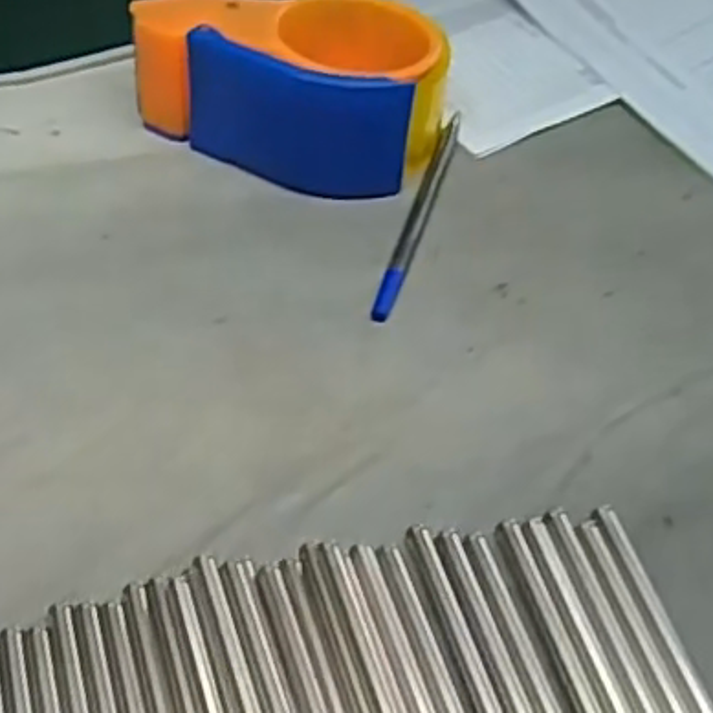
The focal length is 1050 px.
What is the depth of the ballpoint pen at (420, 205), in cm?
45.5
